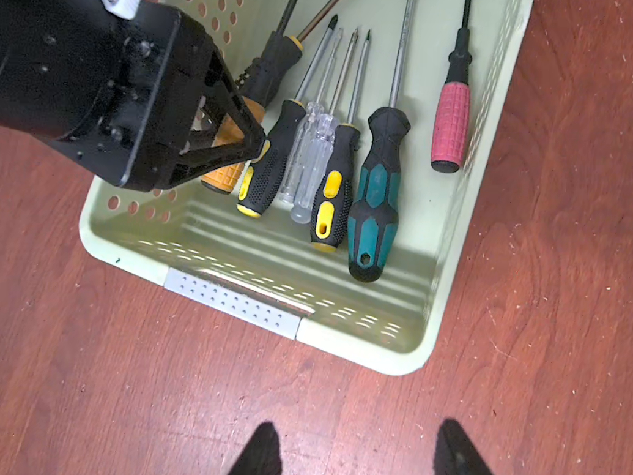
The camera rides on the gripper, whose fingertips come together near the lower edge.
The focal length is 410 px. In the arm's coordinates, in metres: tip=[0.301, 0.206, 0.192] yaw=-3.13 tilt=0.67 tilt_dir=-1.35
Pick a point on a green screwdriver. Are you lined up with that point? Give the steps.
Green screwdriver: at (375, 209)
Where the gripper would land if lowered vertically: (405, 374)
Error right in the image ≈ -0.022 m
Error up in the image ≈ 0.084 m
Image right, in the arm's axes = (cos(yaw), sin(yaw)) = (cos(-3.13), sin(-3.13)) = (-1.000, -0.012)
Image up, in the arm's axes = (-sin(yaw), cos(yaw)) = (0.012, -1.000)
Move = error right * image right + error up * image up = -0.022 * (-1.000, -0.012) + 0.084 * (0.012, -1.000) = (0.023, -0.084) m
Target = tip + move = (0.301, 0.206) + (0.023, -0.084) = (0.324, 0.122) m
Distance to move = sqrt(0.023^2 + (-0.084)^2) = 0.087 m
Lined up (within 0.02 m)? 0.087 >= 0.02, so no
